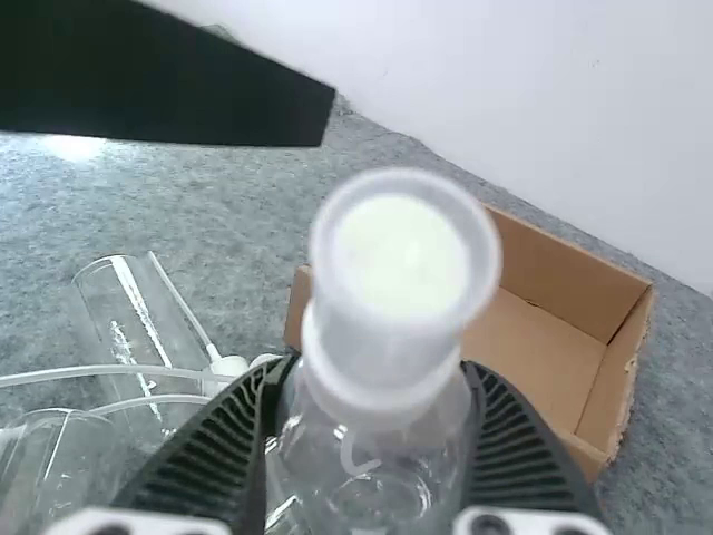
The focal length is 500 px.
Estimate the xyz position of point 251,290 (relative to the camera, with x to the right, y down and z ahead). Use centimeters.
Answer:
(-7.5, 1.4, 32.5)

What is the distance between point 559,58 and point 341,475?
1.559 feet

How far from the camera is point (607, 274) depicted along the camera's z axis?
1.134 feet

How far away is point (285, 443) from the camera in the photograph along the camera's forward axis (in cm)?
10.9

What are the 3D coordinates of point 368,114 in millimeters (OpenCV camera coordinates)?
(2, -192, 624)

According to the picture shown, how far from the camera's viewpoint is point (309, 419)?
0.101 meters

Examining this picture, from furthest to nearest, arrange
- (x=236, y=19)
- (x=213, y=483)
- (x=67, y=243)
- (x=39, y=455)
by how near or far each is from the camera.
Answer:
(x=236, y=19) > (x=67, y=243) > (x=39, y=455) > (x=213, y=483)

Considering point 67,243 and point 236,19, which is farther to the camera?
point 236,19

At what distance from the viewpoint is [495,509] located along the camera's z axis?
7.8cm

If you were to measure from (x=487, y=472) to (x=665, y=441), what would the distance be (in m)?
0.278

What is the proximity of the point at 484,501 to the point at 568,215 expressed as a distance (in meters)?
0.488

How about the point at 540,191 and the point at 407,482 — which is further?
the point at 540,191

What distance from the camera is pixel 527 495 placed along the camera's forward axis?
0.271ft

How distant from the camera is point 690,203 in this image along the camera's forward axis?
45.4 centimetres

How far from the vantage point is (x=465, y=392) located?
0.345 feet

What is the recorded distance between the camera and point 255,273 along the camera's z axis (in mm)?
339

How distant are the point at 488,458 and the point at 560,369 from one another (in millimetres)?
274
